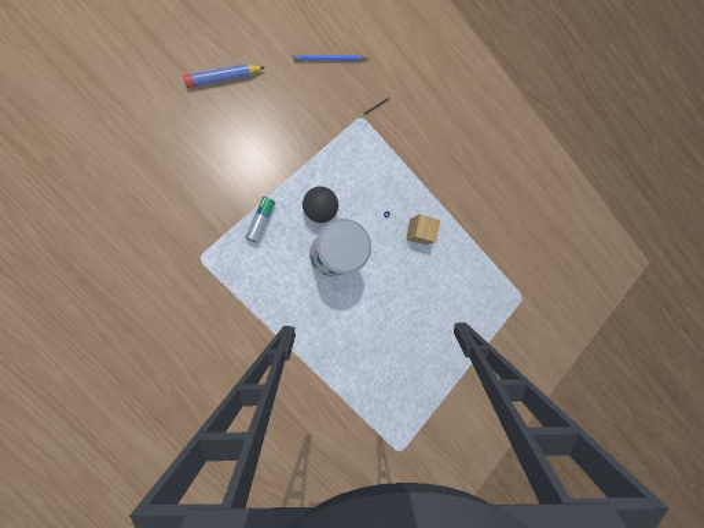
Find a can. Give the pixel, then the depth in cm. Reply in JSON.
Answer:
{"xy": [340, 248], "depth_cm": 40.8}

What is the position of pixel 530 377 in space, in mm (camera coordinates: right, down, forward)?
(337, 214, 588)

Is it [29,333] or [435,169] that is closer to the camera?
[29,333]

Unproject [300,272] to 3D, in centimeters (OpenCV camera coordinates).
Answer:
(-8.3, 1.4, 50.3)

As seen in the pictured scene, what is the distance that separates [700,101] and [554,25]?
0.995 meters

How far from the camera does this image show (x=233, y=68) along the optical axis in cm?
48.5

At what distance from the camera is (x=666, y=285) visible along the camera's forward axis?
5.140 feet

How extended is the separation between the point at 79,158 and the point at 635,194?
2.141m

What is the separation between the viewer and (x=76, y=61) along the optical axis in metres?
0.451

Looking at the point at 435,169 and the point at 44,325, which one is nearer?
the point at 44,325

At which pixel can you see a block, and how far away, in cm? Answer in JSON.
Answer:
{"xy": [422, 230], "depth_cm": 51.5}

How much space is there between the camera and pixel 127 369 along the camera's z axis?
43.9cm

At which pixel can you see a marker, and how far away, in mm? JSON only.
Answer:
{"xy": [220, 74], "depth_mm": 481}

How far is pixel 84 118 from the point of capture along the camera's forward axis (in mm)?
448

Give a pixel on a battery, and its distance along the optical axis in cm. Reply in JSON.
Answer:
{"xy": [260, 219], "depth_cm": 47.4}

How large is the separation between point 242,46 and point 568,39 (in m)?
1.779

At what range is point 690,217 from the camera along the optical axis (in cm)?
164.0

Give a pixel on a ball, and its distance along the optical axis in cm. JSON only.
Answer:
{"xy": [321, 204], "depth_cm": 46.1}

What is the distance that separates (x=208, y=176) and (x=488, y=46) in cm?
152.8

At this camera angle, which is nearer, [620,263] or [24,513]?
[24,513]

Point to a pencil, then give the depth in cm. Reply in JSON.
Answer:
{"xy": [329, 58], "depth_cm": 53.3}

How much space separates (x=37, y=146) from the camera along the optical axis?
0.433 m

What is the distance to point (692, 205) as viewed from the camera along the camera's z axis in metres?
1.649
